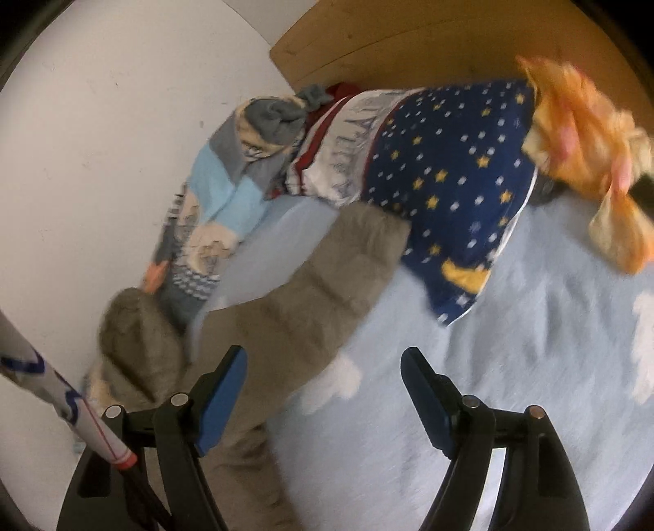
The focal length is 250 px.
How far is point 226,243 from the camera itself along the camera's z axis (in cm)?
58.1

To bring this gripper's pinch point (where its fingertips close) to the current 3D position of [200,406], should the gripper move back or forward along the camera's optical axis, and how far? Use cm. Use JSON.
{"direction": "back", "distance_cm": 6.0}

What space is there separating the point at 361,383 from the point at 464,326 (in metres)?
0.122

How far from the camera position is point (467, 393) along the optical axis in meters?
0.180

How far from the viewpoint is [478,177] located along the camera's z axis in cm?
21.9

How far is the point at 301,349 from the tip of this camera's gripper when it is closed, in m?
0.168

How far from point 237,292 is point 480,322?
457mm

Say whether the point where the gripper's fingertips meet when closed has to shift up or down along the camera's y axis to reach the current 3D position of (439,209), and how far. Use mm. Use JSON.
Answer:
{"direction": "up", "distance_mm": 118}

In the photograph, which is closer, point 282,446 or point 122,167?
point 282,446

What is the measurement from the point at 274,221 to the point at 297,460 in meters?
0.519

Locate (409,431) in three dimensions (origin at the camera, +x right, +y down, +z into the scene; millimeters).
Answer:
(79, 137, 191)

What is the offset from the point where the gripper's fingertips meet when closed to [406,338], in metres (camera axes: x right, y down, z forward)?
(0.088, 0.024, 0.124)

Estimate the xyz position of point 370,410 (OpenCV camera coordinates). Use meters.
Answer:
(0.048, 0.129, 0.227)

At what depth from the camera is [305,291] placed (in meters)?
0.344

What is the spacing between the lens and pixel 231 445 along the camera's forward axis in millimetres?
251

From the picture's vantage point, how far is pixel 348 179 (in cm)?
43.8

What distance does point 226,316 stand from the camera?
34.1 cm

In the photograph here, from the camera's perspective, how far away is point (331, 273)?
0.340 metres

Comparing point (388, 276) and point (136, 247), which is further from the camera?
point (136, 247)

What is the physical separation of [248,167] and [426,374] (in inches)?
23.32

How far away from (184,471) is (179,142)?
1.100 meters

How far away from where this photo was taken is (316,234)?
46.3 centimetres

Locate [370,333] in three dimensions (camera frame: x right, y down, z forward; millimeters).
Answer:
(55, 59, 282)

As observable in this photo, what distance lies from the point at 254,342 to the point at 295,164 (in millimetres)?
460

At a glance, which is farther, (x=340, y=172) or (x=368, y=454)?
(x=340, y=172)

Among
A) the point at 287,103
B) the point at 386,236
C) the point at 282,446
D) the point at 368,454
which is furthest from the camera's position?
the point at 287,103

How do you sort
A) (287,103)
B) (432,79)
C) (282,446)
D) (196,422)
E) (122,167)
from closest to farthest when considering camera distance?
(196,422) → (282,446) → (432,79) → (287,103) → (122,167)
